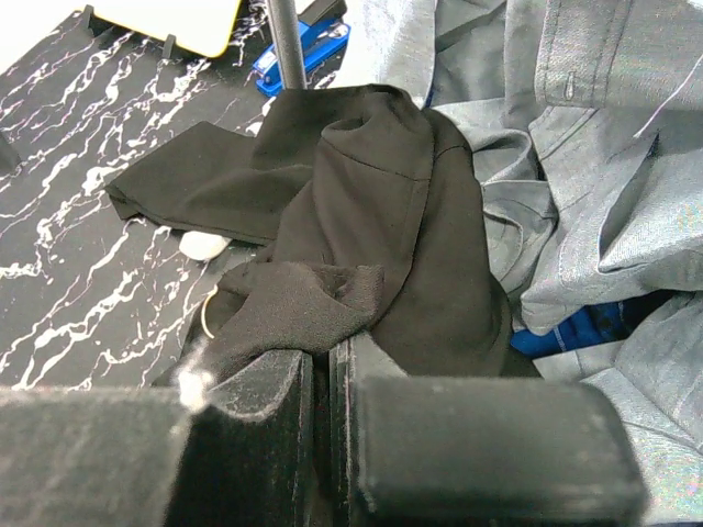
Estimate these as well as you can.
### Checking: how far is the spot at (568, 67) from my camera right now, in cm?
around 17.2 centimetres

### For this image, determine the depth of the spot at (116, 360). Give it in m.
around 0.408 metres

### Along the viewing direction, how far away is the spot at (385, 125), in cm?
around 33.9 centimetres

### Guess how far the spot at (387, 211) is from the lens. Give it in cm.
around 32.2 centimetres

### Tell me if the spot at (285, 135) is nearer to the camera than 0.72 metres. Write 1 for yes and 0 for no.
1

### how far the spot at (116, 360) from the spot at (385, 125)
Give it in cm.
around 32.7 centimetres

